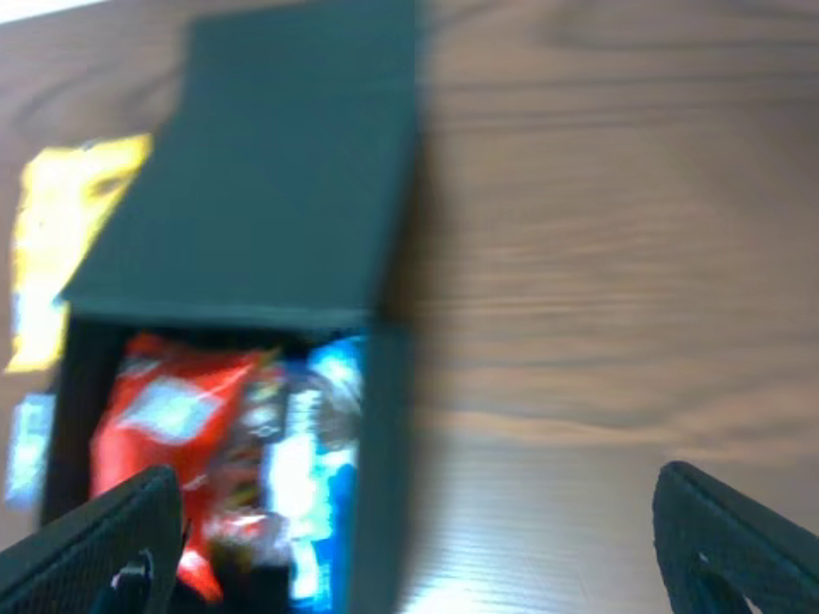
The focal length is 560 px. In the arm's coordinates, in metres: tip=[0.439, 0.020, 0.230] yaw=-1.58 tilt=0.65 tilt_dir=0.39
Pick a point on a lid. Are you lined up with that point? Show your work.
Lid: at (249, 232)
Where the gripper would land if lowered straight down: (528, 428)
Offset right in the image ≈ -0.150 m
Offset up in the image ≈ 0.111 m
Image right, in the arm's axes = (cos(yaw), sin(yaw)) = (cos(-1.58), sin(-1.58)) = (-0.009, -1.000)
Image up, in the arm's axes = (-sin(yaw), cos(yaw)) = (1.000, -0.009)
Move = offset right × image right + offset up × image up = -0.150 × (-0.009, -1.000) + 0.111 × (1.000, -0.009) = (0.112, 0.149) m
Goal = tip + move = (0.439, 0.020) + (0.112, 0.149) = (0.551, 0.169) m
Length of the move = √(0.112² + 0.149²) = 0.186 m
Lined up (within 0.02 m)? 0.186 ≥ 0.02, so no
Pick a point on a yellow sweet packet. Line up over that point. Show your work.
Yellow sweet packet: at (75, 179)
Where the gripper would land if lowered straight down: (528, 428)
Offset right in the image ≈ -0.325 m
Offset up in the image ≈ 0.176 m
Image right, in the arm's axes = (cos(yaw), sin(yaw)) = (cos(-1.58), sin(-1.58)) = (-0.009, -1.000)
Image up, in the arm's axes = (-sin(yaw), cos(yaw)) = (1.000, -0.009)
Move = offset right × image right + offset up × image up = -0.325 × (-0.009, -1.000) + 0.176 × (1.000, -0.009) = (0.179, 0.323) m
Goal = tip + move = (0.439, 0.020) + (0.179, 0.323) = (0.618, 0.343) m
Length of the move = √(0.179² + 0.323²) = 0.369 m
Lined up before moving (within 0.02 m)? 0.369 ≥ 0.02, so no
